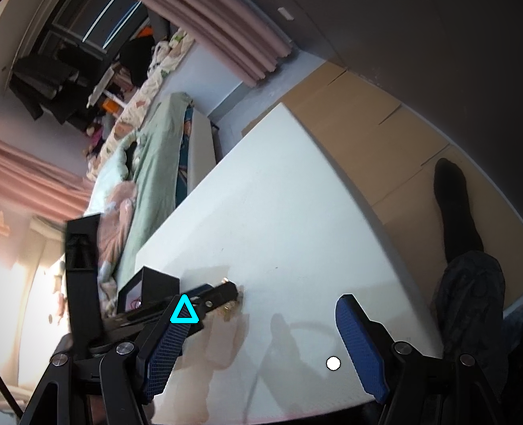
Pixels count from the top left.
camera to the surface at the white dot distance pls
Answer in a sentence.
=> The camera depth at the surface at the white dot is 0.138 m.
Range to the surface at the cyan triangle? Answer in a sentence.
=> From the lens, the surface at the cyan triangle is about 0.105 m away.
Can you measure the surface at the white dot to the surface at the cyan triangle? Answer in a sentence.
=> Between the surface at the white dot and the surface at the cyan triangle, the distance is 0.108 m.
